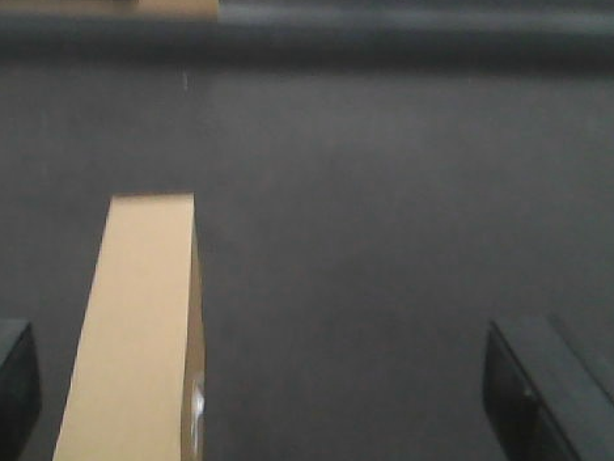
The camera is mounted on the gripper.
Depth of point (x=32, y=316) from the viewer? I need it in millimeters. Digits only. 529
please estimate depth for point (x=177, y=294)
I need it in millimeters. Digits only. 358
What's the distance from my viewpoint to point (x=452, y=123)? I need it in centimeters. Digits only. 86.5
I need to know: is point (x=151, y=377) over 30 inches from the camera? no
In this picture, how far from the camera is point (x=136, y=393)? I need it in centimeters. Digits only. 30.6
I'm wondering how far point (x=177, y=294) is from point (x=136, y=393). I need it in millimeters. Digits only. 67
